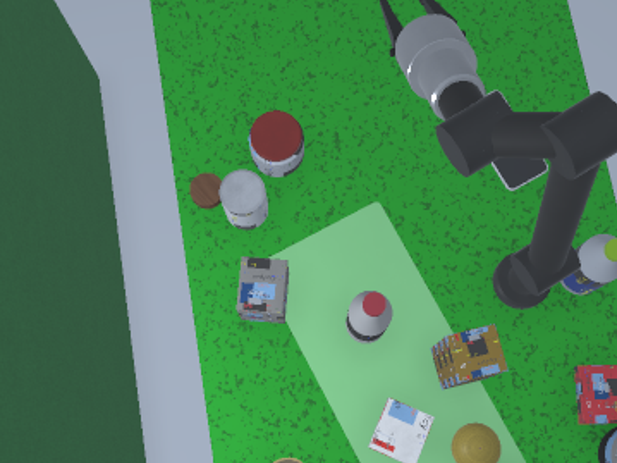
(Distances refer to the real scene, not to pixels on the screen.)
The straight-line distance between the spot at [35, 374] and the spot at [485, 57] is 2.7 feet.
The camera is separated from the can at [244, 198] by 5.0 feet.
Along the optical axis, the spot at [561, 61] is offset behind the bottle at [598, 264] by 0.8 feet.
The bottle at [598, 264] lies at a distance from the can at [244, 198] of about 1.6 feet.
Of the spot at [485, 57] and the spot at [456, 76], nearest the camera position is the spot at [456, 76].
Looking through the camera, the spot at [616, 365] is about 5.1 feet away.
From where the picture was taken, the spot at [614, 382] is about 5.1 feet away.
